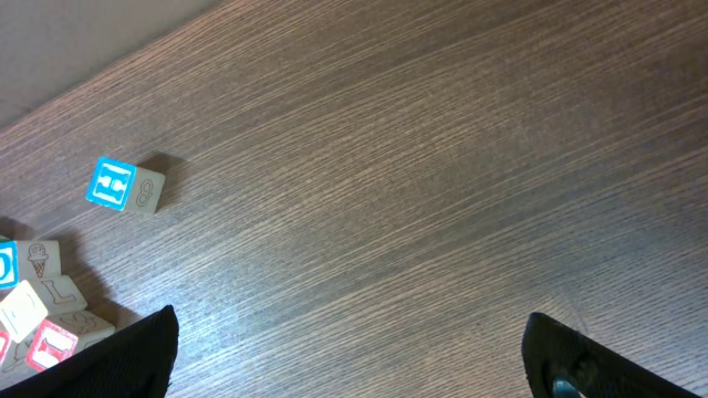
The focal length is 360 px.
Q1. With y measured upward from the image's bottom edge, which of the animal cube @ (126, 186) or the airplane cube @ (30, 260) comes first when sorting by y ascending?
Options: the animal cube | the airplane cube
A1. the airplane cube

Q2. If a plan requires the animal cube @ (126, 186) to be right of the gripper in the camera view, is that requirement met?
Options: yes | no
A2. no

